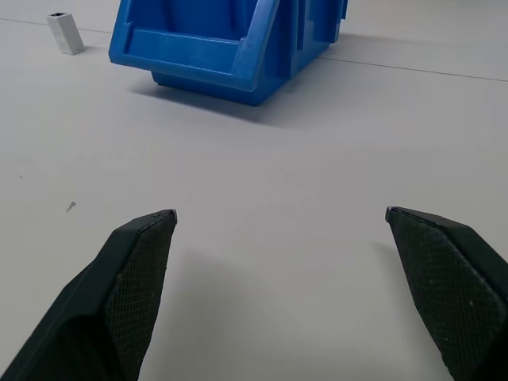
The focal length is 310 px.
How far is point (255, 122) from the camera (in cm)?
20.2
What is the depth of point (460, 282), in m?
0.067
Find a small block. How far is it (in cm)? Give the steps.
Location: (66, 32)
Edge pixels: (54, 38), (77, 28)
Apparent size = √((77 − 54)² + (38 − 28)²) = 25 px
Real size ≈ 2.4 cm
Distance = focal length × real size ÷ apparent size = 310 × 2.4 ÷ 25 = 29.8 cm
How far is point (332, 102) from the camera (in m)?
0.214
